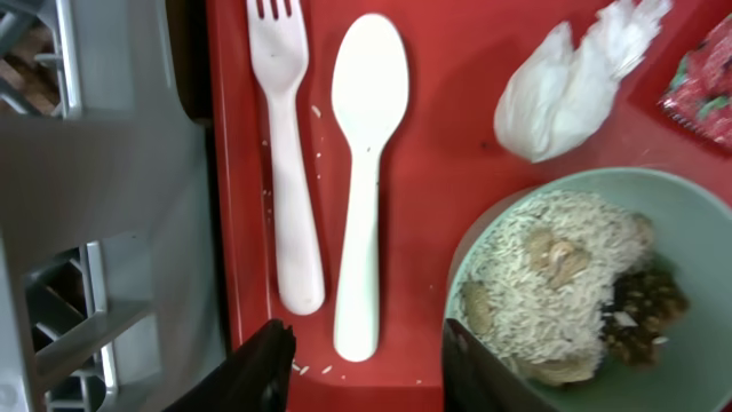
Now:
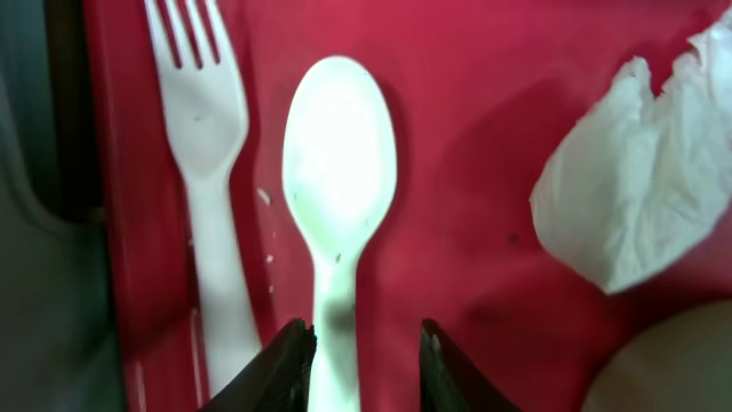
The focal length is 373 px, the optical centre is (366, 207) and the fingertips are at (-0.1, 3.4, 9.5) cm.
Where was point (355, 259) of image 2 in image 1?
[379, 152]
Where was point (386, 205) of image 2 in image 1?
[400, 118]
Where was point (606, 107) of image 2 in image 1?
[538, 50]
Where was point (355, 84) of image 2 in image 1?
[384, 32]
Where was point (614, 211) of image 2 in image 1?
[537, 108]
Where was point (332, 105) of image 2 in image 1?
[369, 48]
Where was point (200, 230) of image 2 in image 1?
[274, 132]
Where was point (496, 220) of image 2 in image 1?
[472, 131]
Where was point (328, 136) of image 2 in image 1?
[365, 69]
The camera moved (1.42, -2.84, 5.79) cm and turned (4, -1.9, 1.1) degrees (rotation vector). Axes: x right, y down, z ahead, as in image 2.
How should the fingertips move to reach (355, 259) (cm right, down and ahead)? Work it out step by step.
In image 1: (379, 152)
Lens distortion: small
With the camera's turn undone = (379, 152) rotated by (-4, 1.9, -1.1) degrees = (390, 178)
Parallax in y = 178 - 259 = -81 px
Pixels from centre = 178 - 207 = -29 px
Depth = (focal length × move down - pixels from centre × move ahead) / parallax = (373 × (-2.84) - (-29) × 5.79) / (-81) = (-1059.32 - (-167.91)) / (-81) = -891.41 / (-81) = 11.0 cm
Right of the camera = (x - centre x) × depth / focal length = (355 - 366) × 11.0 / 373 = -0.3 cm
Down from the camera = (y - centre y) × depth / focal length = (259 - 207) × 11.0 / 373 = 1.5 cm
From the fingertips = (right, down, depth) - fingertips = (-0.3, 1.5, 11.0) - (-0.1, 3.4, 9.5) = (-0.2, -1.9, 1.5) cm
Would the fingertips close on that exact spot? no
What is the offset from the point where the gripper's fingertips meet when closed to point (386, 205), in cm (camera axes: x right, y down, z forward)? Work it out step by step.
In image 1: (400, 118)
Lens distortion: small
With the camera's turn undone = (400, 118) rotated by (-4, 1.9, -1.1) degrees = (410, 144)
Parallax in y = 144 - 205 = -61 px
Pixels from centre = 144 - 207 = -63 px
Depth = (focal length × move down - pixels from centre × move ahead) / parallax = (373 × (-2.84) - (-63) × 5.79) / (-61) = (-1059.32 - (-364.77)) / (-61) = -694.55 / (-61) = 11.4 cm
Right of the camera = (x - centre x) × depth / focal length = (386 - 366) × 11.4 / 373 = 0.6 cm
Down from the camera = (y - centre y) × depth / focal length = (205 - 207) × 11.4 / 373 = -0.1 cm
From the fingertips = (right, down, depth) - fingertips = (0.6, -0.1, 11.4) - (-0.1, 3.4, 9.5) = (0.7, -3.5, 1.9) cm
Would the fingertips close on that exact spot? no
